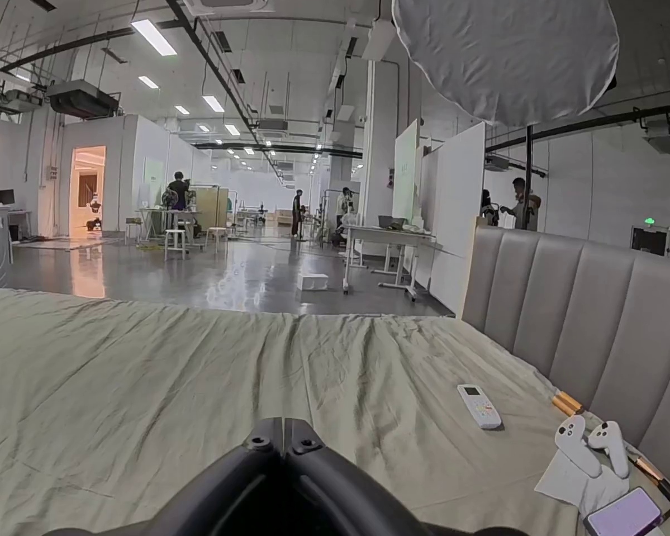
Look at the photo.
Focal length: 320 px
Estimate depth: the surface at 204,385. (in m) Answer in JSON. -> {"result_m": 0.53}
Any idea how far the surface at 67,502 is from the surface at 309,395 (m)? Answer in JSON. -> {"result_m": 0.43}
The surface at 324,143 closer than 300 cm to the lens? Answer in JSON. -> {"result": false}
